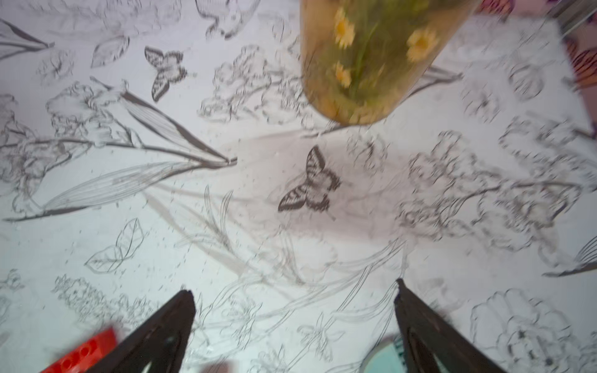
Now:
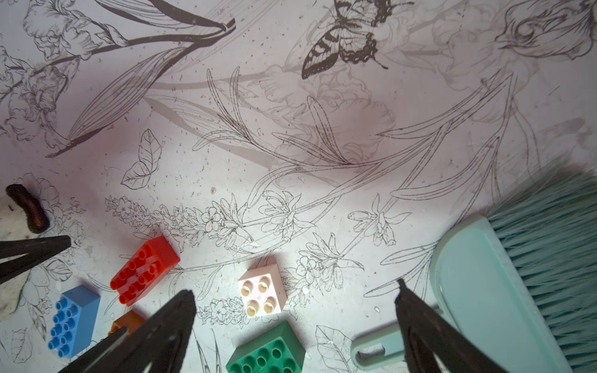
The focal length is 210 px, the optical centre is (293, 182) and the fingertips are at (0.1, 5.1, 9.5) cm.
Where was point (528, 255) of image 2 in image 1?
out of view
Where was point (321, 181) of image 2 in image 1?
[280, 294]
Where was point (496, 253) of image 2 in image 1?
out of view
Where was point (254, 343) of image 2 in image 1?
out of view
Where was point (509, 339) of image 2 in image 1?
out of view
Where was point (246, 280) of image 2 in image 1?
out of view
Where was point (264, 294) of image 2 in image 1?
out of view
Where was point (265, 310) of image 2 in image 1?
out of view
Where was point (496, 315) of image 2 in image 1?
out of view
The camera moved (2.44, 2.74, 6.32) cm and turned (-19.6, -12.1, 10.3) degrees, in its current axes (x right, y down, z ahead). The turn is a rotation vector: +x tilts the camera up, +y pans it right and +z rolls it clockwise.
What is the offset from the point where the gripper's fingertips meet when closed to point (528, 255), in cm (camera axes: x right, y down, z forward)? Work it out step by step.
Match in image 1: out of view, so can't triangulate
Depth ≈ 14.0 cm
Right of the camera ≈ 15.7 cm
Down from the camera ≈ 4.6 cm
From the fingertips = (right, down, depth) - fingertips = (15.7, 4.6, 14.0) - (0.1, 5.1, 9.5) = (15.6, -0.5, 4.5) cm
Would closing now pinch that exact spot? no
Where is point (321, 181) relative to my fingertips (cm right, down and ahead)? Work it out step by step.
Match in image 1: (280, 294)
Lens distortion: small, but non-square pixels can throw off triangulation
Depth ≈ 17.7 cm
Right of the camera = (x - centre x) · depth / focal length = (321 - 293) · 17.7 / 210 = 2.4 cm
Down from the camera = (y - centre y) · depth / focal length = (181 - 182) · 17.7 / 210 = -0.1 cm
From the fingertips = (right, down, depth) - fingertips = (2.4, -0.1, 17.7) - (0.1, 5.1, 9.5) = (2.3, -5.2, 8.2) cm
Would closing now pinch that exact spot? no
